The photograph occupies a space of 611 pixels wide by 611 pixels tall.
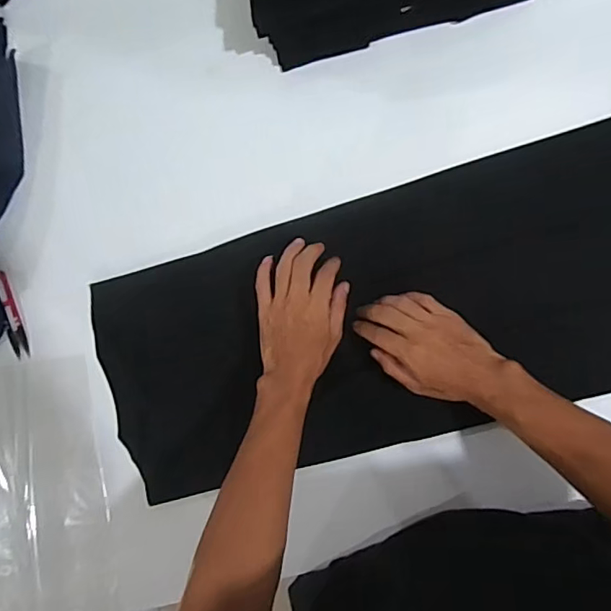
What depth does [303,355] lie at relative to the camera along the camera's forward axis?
0.553 metres

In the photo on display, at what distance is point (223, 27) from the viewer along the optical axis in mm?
660

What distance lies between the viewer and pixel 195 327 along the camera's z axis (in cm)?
63.5

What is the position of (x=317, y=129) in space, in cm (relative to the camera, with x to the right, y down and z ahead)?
(1.6, -22.2, 67.8)

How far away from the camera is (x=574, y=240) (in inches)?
23.75

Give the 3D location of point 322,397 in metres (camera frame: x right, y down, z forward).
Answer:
(0.021, 0.117, 0.662)

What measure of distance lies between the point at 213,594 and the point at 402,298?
1.121 ft

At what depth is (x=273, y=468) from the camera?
483 mm

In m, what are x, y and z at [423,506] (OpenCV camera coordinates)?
(0.140, 0.240, 0.612)

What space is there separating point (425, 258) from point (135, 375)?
391 mm

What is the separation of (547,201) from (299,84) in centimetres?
33.1

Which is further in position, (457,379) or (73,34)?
(73,34)

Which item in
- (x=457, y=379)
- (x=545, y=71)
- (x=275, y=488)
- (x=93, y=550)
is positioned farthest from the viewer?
(x=93, y=550)

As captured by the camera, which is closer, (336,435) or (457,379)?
(457,379)

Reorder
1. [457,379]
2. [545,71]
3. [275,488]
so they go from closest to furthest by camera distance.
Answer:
[275,488] → [457,379] → [545,71]

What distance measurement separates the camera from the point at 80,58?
68.7 centimetres

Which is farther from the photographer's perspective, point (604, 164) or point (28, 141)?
point (28, 141)

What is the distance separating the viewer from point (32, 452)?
2.306 ft

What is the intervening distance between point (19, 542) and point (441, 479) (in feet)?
1.821

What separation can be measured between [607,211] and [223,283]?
1.465 feet

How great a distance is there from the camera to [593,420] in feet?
1.535

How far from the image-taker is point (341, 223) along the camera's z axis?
0.661m

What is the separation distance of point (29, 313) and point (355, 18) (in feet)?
1.789
